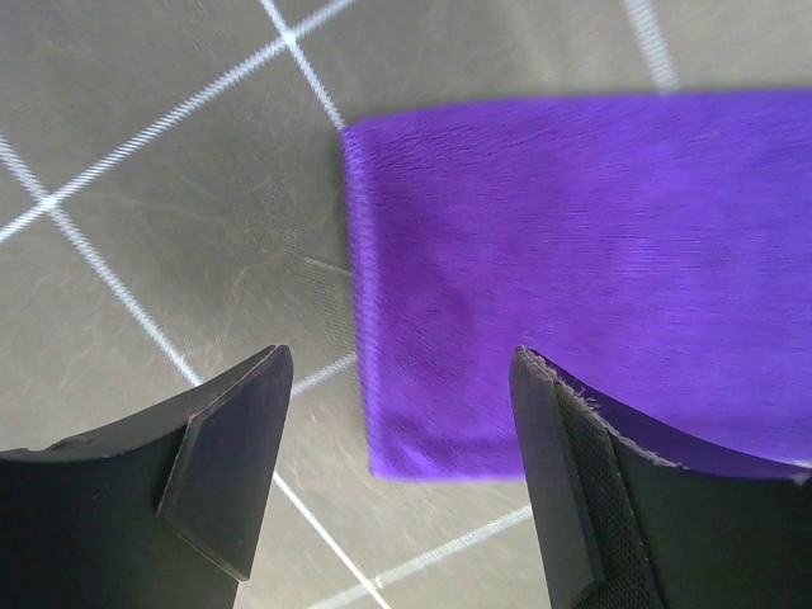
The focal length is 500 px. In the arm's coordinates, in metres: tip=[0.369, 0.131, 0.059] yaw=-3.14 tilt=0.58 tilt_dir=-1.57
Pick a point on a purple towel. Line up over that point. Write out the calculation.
Purple towel: at (624, 235)
Spot straight below the gripper: (400, 323)
Offset right in the image ~ 0.082 m
Offset up in the image ~ 0.033 m
Image right, in the arm's axes = (cos(yaw), sin(yaw)) = (cos(-3.14), sin(-3.14)) = (-1.000, -0.002)
Image up, in the arm's axes = (-sin(yaw), cos(yaw)) = (0.002, -1.000)
Move = offset right * image right + offset up * image up = 0.082 * (-1.000, -0.002) + 0.033 * (0.002, -1.000) = (-0.082, -0.033) m
New position = tip + move = (0.369, 0.131) + (-0.082, -0.033) = (0.287, 0.098) m
Distance to move = sqrt((-0.082)**2 + (-0.033)**2) = 0.088 m
Lined up already (within 0.02 m)? 0.088 >= 0.02, so no
